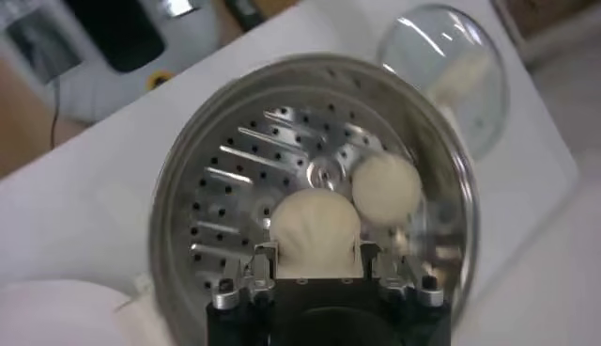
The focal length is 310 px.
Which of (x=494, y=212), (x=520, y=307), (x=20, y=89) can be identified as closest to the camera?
(x=520, y=307)

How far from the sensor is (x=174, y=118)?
429 millimetres

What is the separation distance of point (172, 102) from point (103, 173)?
13.0 cm

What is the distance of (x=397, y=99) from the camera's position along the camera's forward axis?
0.31m

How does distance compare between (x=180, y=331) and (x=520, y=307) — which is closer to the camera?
(x=180, y=331)

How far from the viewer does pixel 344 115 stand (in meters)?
0.34

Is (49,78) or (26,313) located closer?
(26,313)

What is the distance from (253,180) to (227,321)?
18.3cm

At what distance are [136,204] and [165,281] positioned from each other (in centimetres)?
20.9

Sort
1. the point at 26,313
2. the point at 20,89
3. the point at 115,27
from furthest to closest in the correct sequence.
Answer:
the point at 20,89
the point at 115,27
the point at 26,313

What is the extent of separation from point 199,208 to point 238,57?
267 millimetres

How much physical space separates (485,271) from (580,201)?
0.896ft

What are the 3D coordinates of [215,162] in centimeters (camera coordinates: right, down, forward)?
(-8.4, -1.6, 29.7)

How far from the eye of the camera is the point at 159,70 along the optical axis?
88.8 centimetres

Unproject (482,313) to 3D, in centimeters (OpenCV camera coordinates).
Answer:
(31.8, 23.9, 54.4)

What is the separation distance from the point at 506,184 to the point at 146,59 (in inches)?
37.35

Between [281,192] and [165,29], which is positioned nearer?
[281,192]

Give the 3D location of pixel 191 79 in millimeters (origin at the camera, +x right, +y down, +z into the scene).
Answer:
(-159, -141, 439)

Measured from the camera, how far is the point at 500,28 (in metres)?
0.61

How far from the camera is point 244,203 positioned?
30.4 centimetres

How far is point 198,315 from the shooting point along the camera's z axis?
27.8cm

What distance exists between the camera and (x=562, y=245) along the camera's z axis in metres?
0.57

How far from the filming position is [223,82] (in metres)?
0.45
